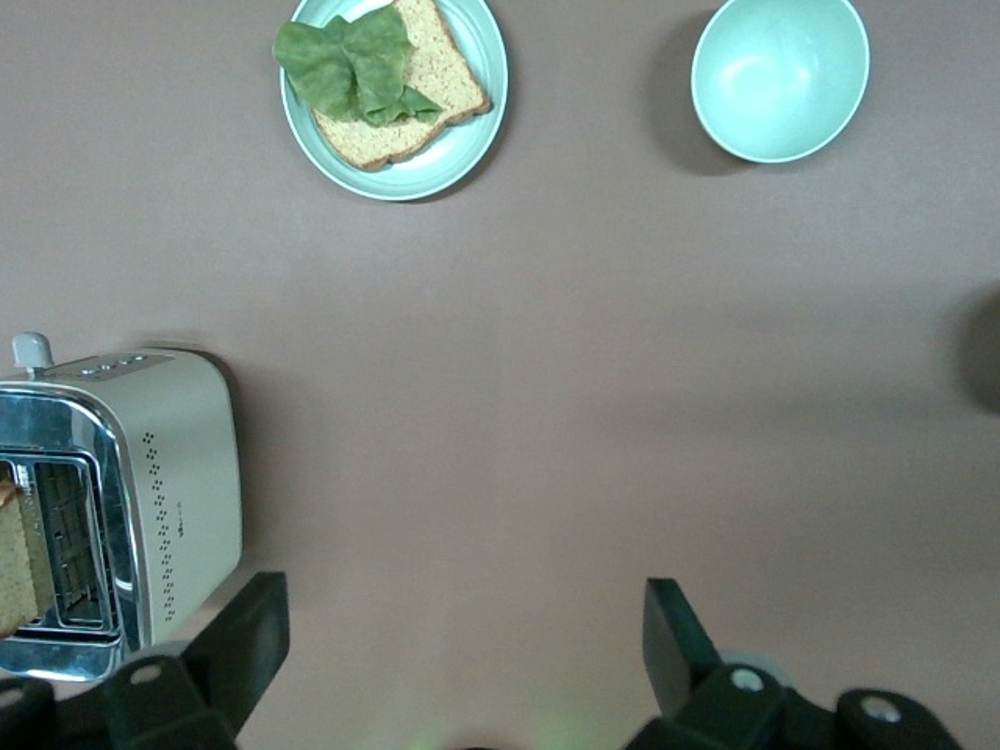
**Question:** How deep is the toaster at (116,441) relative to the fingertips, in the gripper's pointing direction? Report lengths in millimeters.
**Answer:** 280 mm

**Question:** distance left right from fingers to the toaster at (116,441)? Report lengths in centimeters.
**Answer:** Left by 28 cm

